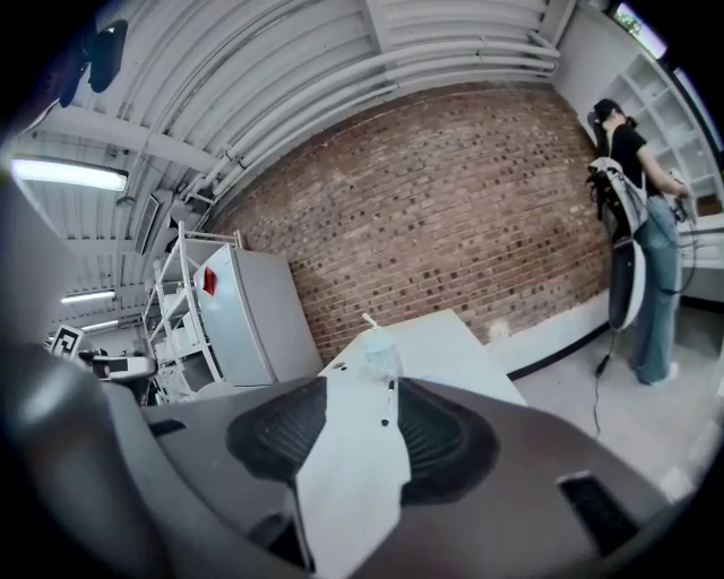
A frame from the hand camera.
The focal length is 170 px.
Is it the spot at pixel <329, 278> or the brick wall located at <454, 204> that's farther from the camera?
=> The spot at pixel <329, 278>
Is it the spot at pixel <291, 377> or the spot at pixel <327, 188> that's farther from the camera?
=> The spot at pixel <327, 188>
Please tell me the depth of the spot at pixel <458, 231> as seen from the camera.
=> 1.058 metres
how far is the spot at pixel <458, 231> from the brick wall located at <454, 204> in real life
=> 0.200 metres
What's the depth of the spot at pixel <420, 167> in this frame?
=> 1.070 metres
